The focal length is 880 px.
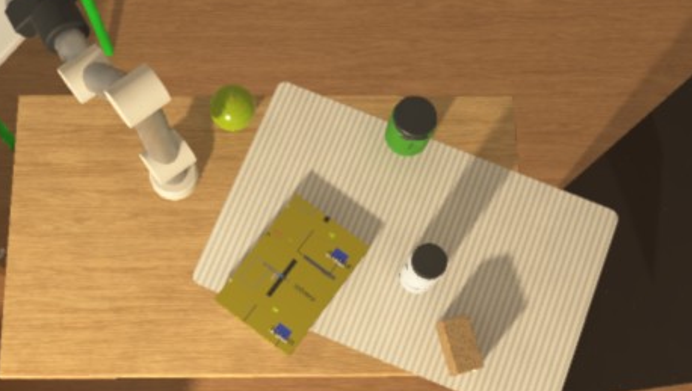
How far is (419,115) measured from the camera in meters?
1.482

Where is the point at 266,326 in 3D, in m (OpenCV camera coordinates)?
(-0.132, 0.218, 1.443)

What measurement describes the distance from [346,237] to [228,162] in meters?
0.250

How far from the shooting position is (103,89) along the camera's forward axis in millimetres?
1250

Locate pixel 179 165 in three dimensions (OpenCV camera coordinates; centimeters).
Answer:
(-26.9, -4.8, 140.0)

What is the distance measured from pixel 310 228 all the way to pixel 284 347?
0.681 ft

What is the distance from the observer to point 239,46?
2.523m

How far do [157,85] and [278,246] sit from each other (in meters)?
0.391

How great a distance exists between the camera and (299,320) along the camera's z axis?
4.758 ft

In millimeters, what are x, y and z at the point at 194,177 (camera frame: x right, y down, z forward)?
(-261, -31, 1493)

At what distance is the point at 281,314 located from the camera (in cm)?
145.1

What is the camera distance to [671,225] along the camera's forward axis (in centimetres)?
165.0

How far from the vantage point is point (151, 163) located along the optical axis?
138.1 centimetres

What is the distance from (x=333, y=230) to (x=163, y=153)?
1.062ft

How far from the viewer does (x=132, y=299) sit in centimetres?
146.2

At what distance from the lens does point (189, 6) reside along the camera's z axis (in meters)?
2.544
